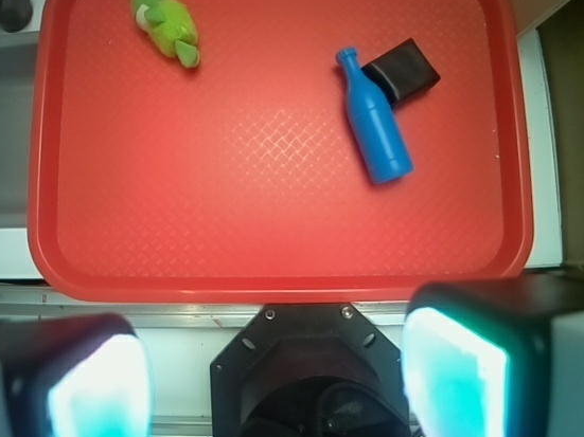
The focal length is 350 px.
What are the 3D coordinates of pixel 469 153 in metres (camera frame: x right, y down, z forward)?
(0.150, -0.055, 0.295)

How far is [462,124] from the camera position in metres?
0.296

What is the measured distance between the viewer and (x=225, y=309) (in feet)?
0.926

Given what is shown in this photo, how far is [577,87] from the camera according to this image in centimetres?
27.9

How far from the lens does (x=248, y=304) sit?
28.2 cm

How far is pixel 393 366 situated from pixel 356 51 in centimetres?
24.8

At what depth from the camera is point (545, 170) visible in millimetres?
304

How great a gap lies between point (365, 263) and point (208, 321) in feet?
0.445

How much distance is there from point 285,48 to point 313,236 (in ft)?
0.529

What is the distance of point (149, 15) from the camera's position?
0.822 feet

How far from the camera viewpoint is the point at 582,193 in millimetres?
286

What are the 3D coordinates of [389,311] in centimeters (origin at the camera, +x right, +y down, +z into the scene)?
(7.9, 7.6, 28.5)

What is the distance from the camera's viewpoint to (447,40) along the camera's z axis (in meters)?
0.298

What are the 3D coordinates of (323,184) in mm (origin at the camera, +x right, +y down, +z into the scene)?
(26, -28, 288)

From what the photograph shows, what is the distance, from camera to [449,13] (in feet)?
0.983

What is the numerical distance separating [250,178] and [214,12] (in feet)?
0.490

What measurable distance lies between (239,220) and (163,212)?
0.062 meters

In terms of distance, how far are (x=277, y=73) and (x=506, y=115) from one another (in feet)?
0.648
